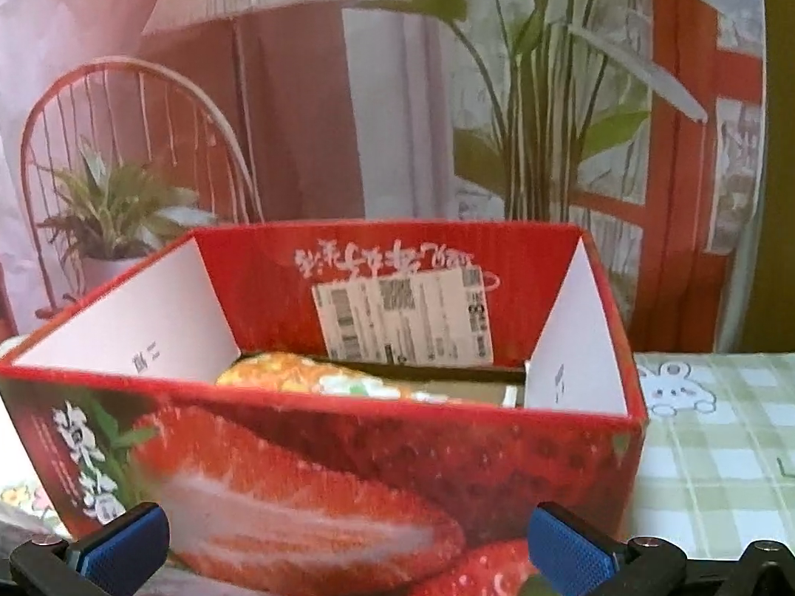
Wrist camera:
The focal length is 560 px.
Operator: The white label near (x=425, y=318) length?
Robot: In the real world, the longest dimension of the white label near (x=425, y=318) is about 0.128 m.
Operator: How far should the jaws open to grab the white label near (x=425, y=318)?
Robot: The white label near (x=425, y=318) is roughly 0.069 m across.
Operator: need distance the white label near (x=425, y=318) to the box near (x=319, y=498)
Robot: The white label near (x=425, y=318) and the box near (x=319, y=498) are 0.220 m apart.
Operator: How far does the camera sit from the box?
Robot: The box is at a depth of 0.218 m.
